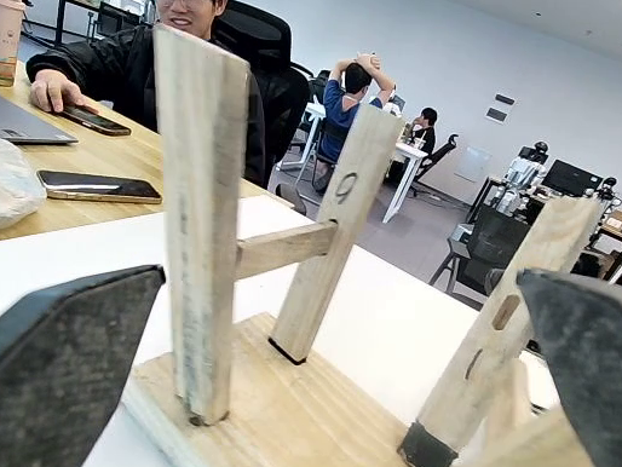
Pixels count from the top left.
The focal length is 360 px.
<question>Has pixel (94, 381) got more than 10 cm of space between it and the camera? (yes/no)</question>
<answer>no</answer>
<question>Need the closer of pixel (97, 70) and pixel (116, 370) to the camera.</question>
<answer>pixel (116, 370)</answer>
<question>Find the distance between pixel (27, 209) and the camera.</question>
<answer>37.6 cm</answer>
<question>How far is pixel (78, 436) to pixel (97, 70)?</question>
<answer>107.0 cm</answer>
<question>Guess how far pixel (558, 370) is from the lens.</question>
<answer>7.8 cm</answer>
